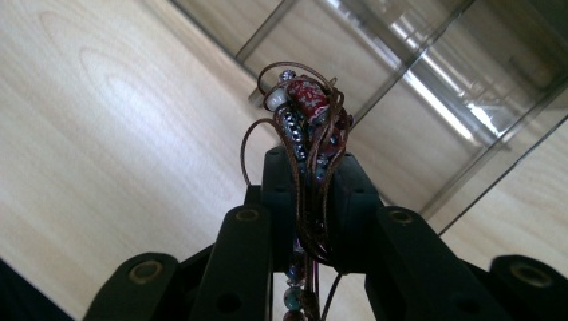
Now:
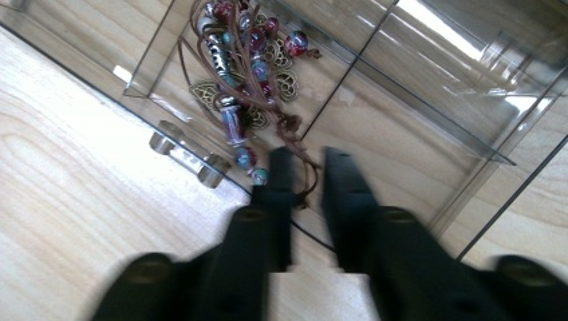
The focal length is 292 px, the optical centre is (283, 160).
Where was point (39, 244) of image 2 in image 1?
[123, 172]
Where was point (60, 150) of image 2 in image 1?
[158, 95]
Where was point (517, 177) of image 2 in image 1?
[506, 163]
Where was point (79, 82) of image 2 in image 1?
[186, 41]
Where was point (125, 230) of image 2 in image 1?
[201, 169]
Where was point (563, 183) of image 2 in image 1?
[535, 172]
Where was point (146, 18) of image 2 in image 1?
[252, 0]
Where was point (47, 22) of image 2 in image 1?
out of view
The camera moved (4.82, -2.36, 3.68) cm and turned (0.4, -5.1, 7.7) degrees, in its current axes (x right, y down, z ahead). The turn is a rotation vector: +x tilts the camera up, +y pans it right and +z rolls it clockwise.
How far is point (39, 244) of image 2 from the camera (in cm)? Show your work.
Match in image 1: (123, 172)
Lens distortion: small
Corrected for the turn = (123, 172) rotated by (-0.4, 5.1, -7.7) degrees = (158, 192)
Parallax in x = 158 - 39 = 119 px
Pixels from centre = 158 - 283 = -125 px
Depth = (focal length * move right - pixels from centre * move ahead) / parallax = (292 * 4.82 - (-125) * 3.68) / 119 = (1407.44 - (-460)) / 119 = 1867.44 / 119 = 15.7 cm
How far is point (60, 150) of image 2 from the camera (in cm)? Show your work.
Match in image 1: (158, 95)
Lens distortion: small
Corrected for the turn = (158, 95) rotated by (-0.4, 5.1, -7.7) degrees = (181, 114)
Parallax in x = 181 - 60 = 121 px
Pixels from centre = 181 - 283 = -102 px
Depth = (focal length * move right - pixels from centre * move ahead) / parallax = (292 * 4.82 - (-102) * 3.68) / 121 = (1407.44 - (-375.36)) / 121 = 1782.8 / 121 = 14.7 cm
